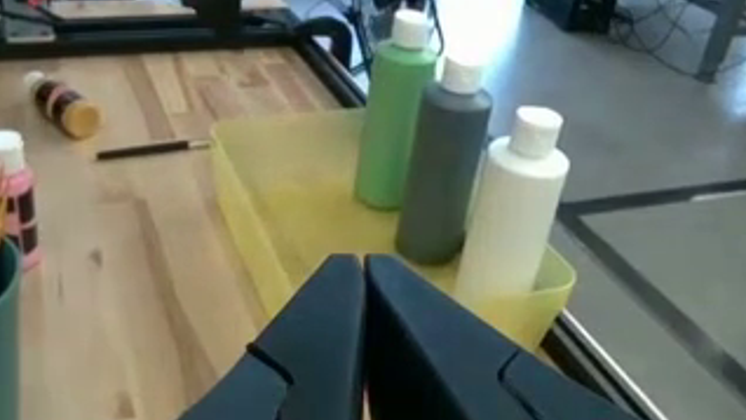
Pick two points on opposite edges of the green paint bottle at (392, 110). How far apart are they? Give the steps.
Actual size ≈ 16.7 cm
Endpoints: (368, 206), (417, 12)
Size in pixels = √((417 - 368)² + (206 - 12)²) = 200 px
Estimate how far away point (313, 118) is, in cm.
64.1
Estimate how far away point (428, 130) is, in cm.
53.9
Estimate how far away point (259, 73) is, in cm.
86.2
